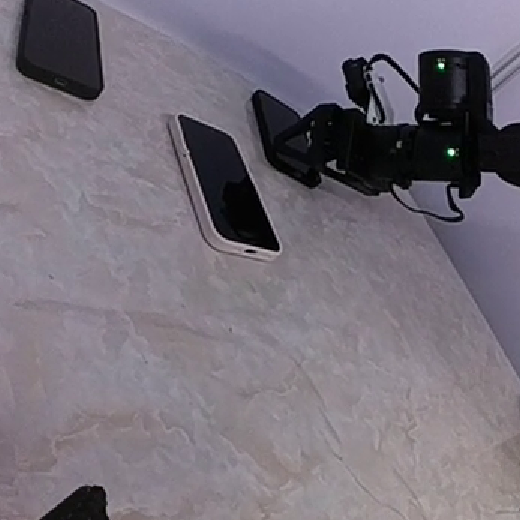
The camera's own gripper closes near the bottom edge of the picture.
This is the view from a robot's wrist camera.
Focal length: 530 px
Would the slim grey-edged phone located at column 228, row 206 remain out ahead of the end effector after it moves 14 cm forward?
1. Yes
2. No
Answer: 1
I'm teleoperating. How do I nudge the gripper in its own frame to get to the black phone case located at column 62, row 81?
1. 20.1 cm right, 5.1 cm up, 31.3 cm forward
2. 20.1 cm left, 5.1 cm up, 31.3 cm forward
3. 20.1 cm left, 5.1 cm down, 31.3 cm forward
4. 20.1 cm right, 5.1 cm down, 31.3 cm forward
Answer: 2
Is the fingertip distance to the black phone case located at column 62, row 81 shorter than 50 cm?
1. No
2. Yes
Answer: 2
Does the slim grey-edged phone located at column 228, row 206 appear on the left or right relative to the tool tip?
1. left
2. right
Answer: 1
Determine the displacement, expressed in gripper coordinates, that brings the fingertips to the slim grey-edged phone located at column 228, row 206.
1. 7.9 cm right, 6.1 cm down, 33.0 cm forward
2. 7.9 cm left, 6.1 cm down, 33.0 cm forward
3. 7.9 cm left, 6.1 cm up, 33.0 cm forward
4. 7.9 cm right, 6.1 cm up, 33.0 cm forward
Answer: 2
